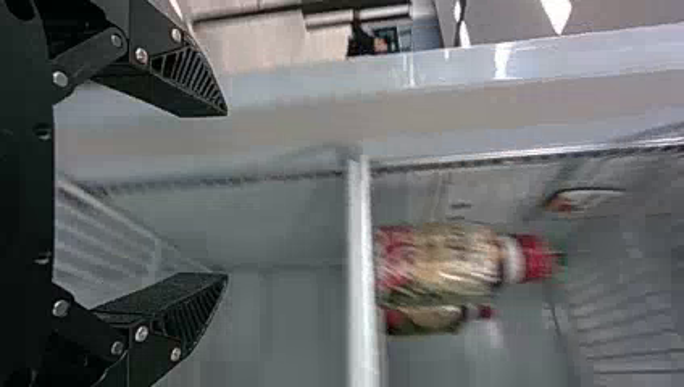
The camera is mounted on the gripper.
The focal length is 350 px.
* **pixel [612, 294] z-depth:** 41.5 cm
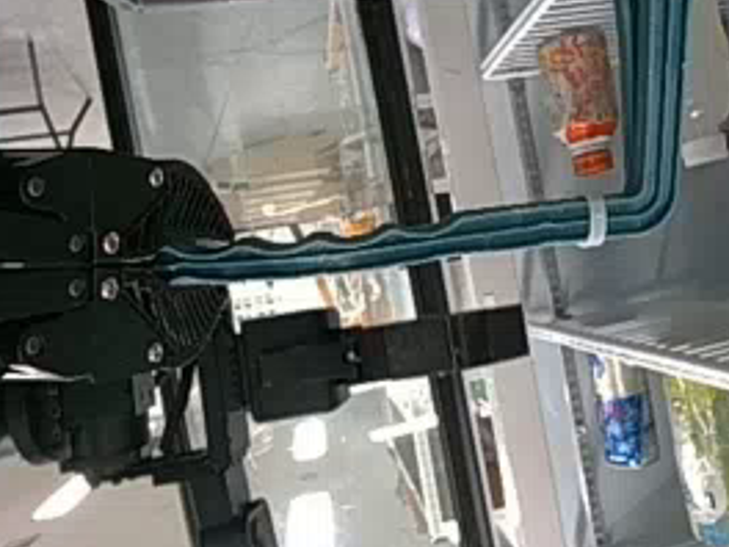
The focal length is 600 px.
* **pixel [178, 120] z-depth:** 109.7 cm
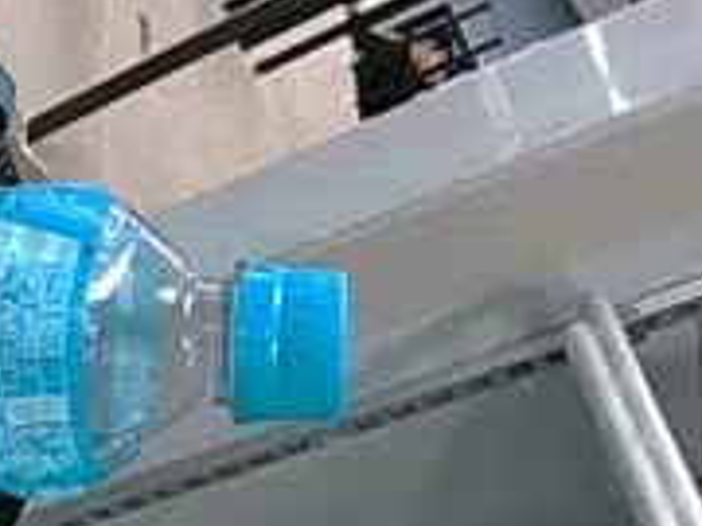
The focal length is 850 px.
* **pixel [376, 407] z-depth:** 29.4 cm
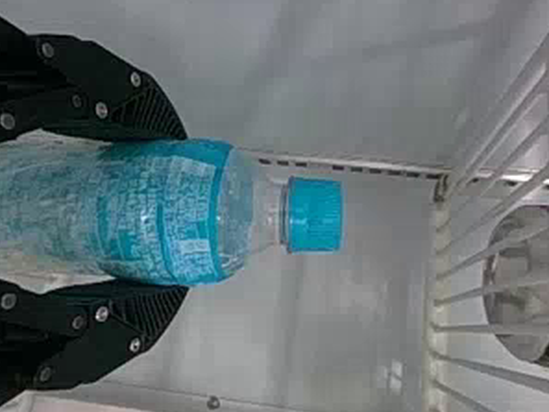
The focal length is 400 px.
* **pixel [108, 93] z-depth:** 14.4 cm
